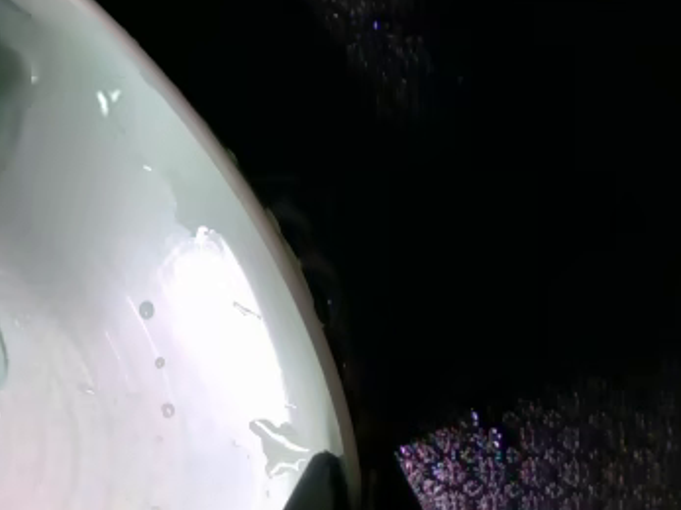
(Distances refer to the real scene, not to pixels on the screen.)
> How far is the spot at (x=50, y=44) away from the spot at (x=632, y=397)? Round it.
It's about 4 in.
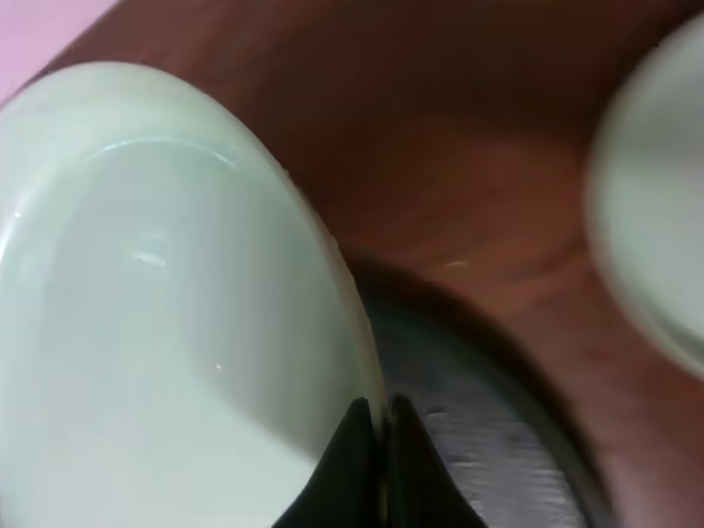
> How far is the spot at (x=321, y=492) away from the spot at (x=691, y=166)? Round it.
It's about 10 in.
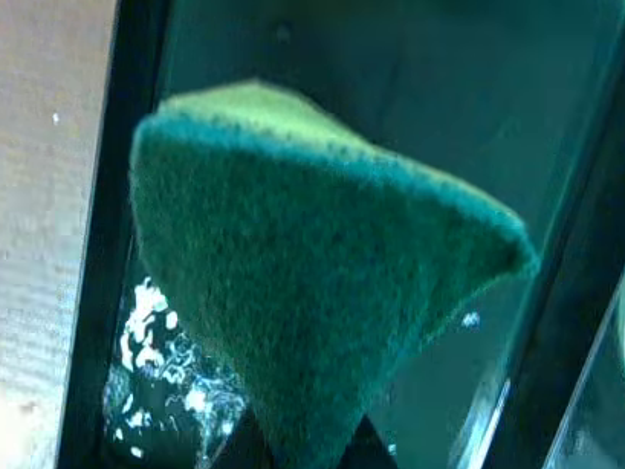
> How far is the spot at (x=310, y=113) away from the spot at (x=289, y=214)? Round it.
It's about 5 in.
